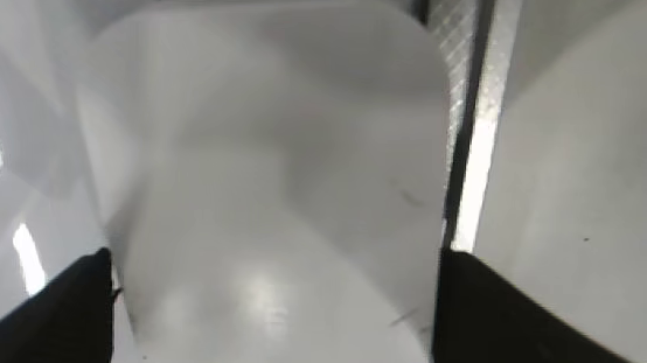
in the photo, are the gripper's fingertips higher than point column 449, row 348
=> yes
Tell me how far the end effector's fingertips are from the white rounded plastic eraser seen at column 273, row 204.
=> approximately 2.3 centimeters
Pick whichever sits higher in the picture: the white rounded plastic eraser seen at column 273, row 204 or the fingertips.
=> the white rounded plastic eraser seen at column 273, row 204
